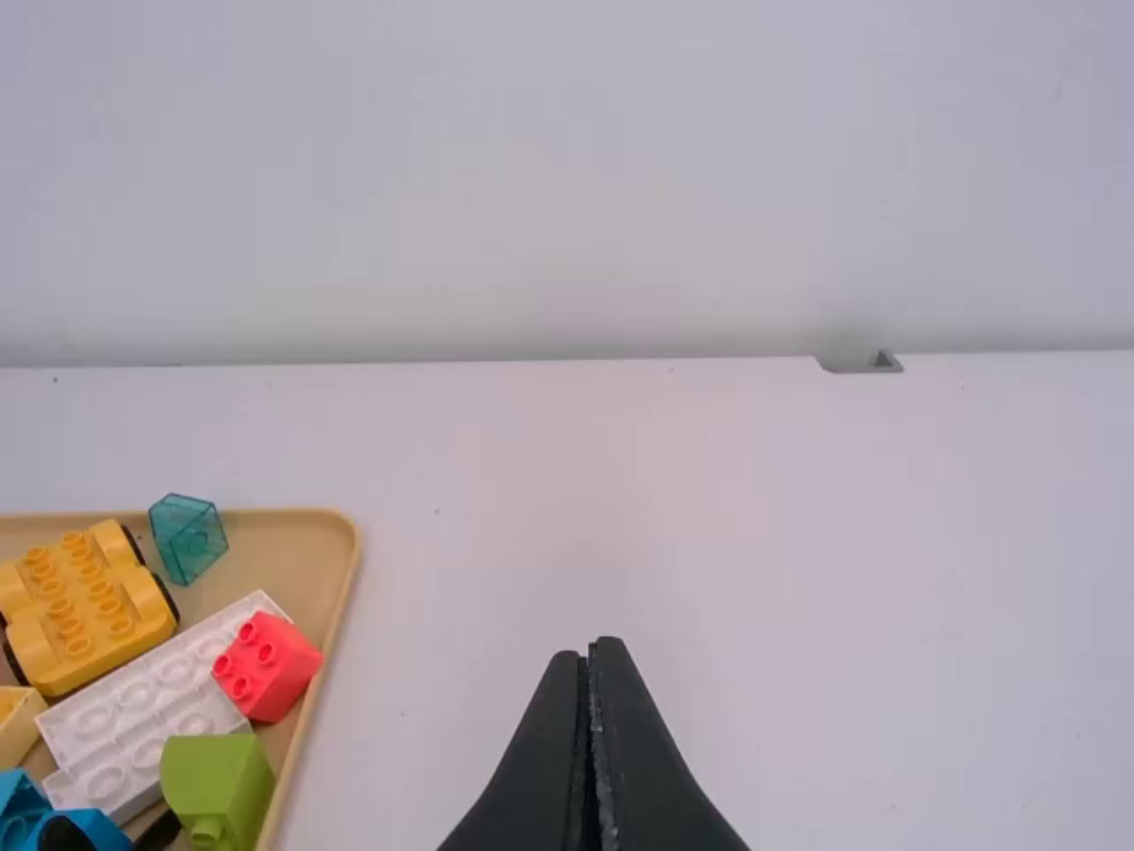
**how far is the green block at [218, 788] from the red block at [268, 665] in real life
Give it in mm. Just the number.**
58

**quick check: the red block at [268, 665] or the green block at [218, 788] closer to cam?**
green block

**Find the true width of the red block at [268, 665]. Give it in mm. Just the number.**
37

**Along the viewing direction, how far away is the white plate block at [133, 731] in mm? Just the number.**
268

